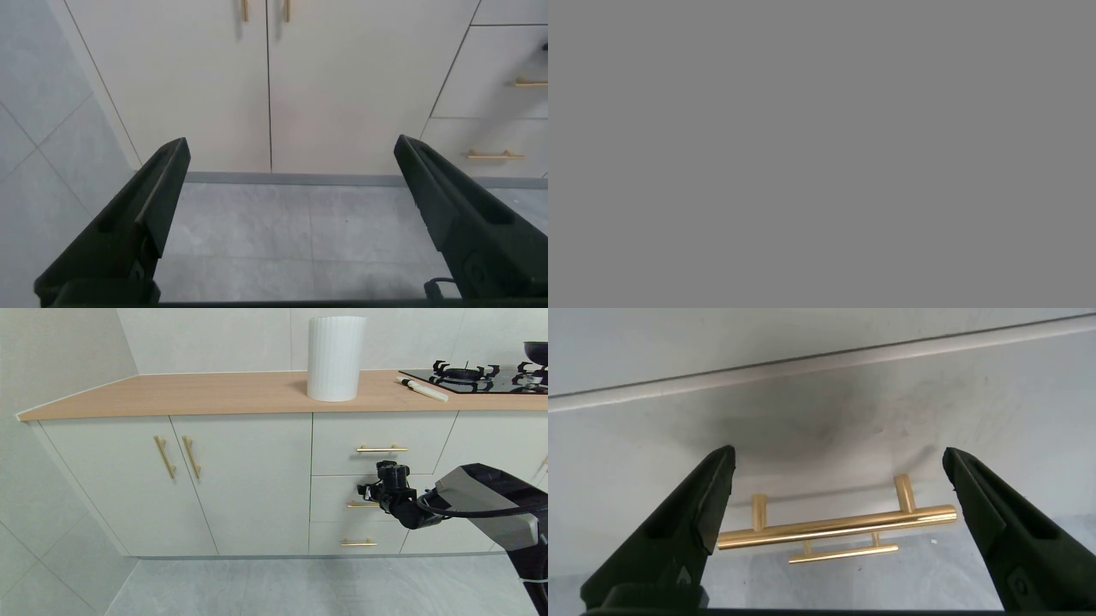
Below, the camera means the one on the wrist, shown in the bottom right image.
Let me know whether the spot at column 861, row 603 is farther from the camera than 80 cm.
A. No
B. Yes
A. No

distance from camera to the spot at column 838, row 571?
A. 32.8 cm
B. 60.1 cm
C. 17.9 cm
B. 60.1 cm

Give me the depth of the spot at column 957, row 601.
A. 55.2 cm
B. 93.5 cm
A. 55.2 cm

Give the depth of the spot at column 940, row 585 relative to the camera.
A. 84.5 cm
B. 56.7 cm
B. 56.7 cm

